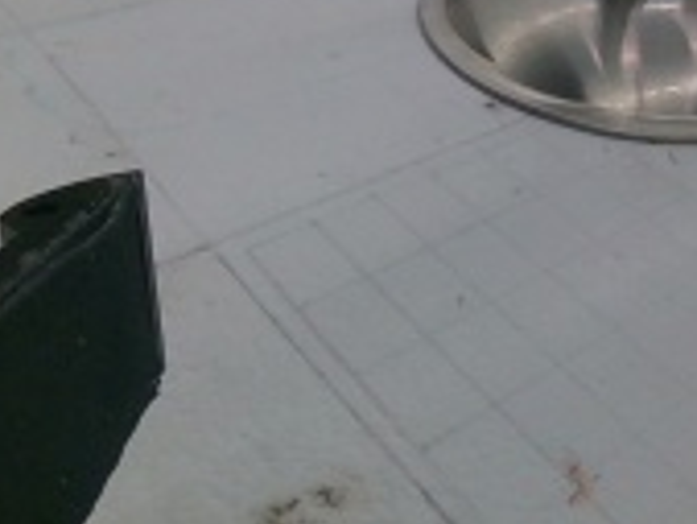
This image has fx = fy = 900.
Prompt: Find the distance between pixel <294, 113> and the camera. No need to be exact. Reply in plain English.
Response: The camera is 28 cm from pixel <294, 113>.

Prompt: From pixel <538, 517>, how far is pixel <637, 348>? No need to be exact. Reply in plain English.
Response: approx 5 cm

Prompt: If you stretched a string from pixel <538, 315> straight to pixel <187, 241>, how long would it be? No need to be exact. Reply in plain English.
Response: Estimated: 9 cm.

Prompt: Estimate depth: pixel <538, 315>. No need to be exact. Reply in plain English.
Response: I'd say 22 cm.

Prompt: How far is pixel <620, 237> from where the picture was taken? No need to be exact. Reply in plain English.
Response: Approximately 24 cm.

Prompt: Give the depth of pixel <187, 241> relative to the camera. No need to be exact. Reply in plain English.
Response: I'd estimate 23 cm.

